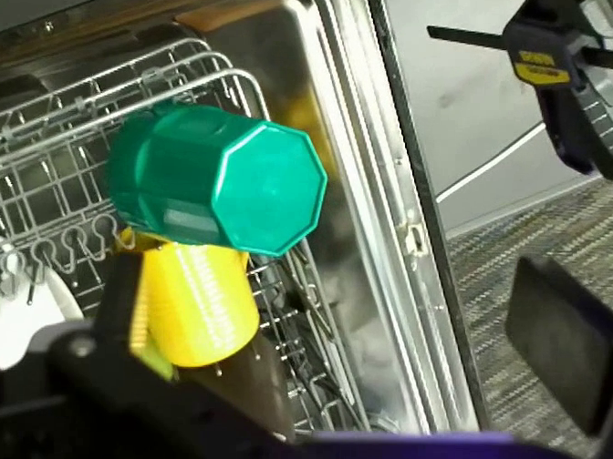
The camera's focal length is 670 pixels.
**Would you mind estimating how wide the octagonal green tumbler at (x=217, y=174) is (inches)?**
2.7

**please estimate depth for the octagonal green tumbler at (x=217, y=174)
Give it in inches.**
12.4

